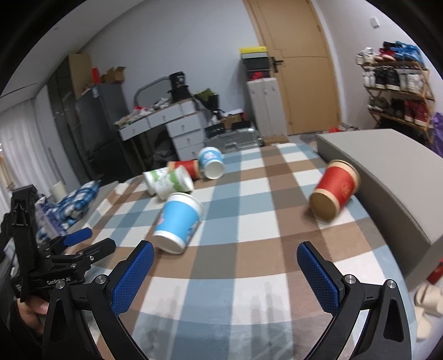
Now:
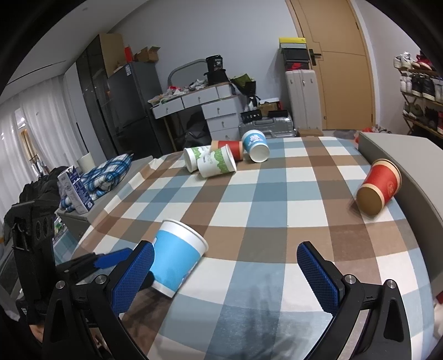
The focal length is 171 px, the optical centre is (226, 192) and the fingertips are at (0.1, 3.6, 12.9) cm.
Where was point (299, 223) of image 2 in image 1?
[250, 237]
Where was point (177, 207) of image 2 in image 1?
[138, 231]
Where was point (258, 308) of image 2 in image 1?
[211, 322]
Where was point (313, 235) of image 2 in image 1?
[264, 247]
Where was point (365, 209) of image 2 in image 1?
[320, 214]
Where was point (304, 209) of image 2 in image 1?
[256, 221]
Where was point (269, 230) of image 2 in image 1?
[221, 247]
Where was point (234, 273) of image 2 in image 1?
[188, 290]
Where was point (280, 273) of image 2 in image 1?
[231, 288]
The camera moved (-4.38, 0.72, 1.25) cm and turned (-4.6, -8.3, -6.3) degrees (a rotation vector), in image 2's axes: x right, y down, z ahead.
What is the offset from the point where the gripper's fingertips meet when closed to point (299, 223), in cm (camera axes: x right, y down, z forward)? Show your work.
Same point in image 1: (250, 237)
Lens distortion: too large to triangulate
Depth ≈ 23.5 cm
Right of the camera ≈ 10.9 cm
Down from the camera ≈ 4.6 cm
From the fingertips = (right, down, depth) - fingertips = (10.9, 4.6, 23.5) - (0.1, 3.6, 12.9) = (10.8, 1.0, 10.6) cm
Would closing now pinch that exact spot? no
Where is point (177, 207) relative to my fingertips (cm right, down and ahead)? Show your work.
Same point in image 1: (138, 231)
Lens distortion: too large to triangulate
Depth ≈ 34.9 cm
Right of the camera ≈ -10.3 cm
Down from the camera ≈ 3.2 cm
From the fingertips = (right, down, depth) - fingertips = (-10.3, 3.2, 34.9) - (0.1, 3.6, 12.9) = (-10.4, -0.4, 22.0) cm
Would closing now pinch that exact spot? no
